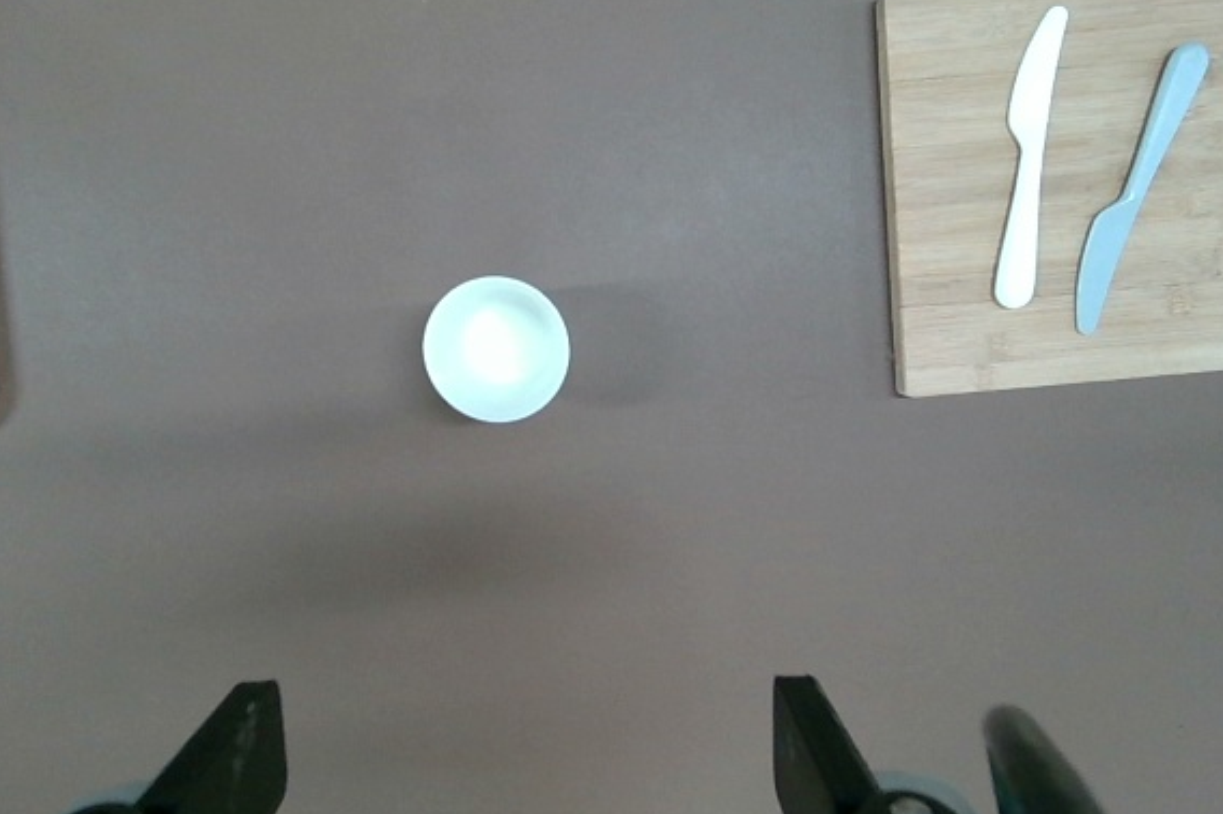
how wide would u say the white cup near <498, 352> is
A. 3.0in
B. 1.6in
A.

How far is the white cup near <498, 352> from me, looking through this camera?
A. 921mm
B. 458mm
B.

